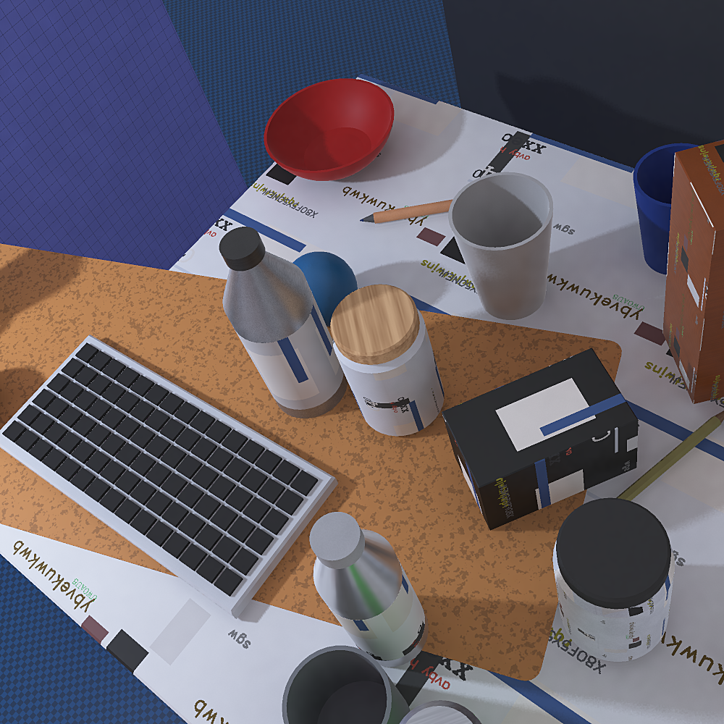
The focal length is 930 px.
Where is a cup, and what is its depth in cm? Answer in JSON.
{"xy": [503, 224], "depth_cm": 78.8}
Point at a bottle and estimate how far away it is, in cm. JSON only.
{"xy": [281, 326], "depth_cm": 68.6}
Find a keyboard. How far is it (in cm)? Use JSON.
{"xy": [167, 471], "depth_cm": 77.0}
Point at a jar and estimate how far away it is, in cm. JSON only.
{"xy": [387, 359], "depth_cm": 66.9}
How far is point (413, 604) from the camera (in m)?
0.615
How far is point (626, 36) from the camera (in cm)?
97.1
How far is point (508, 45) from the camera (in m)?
1.093
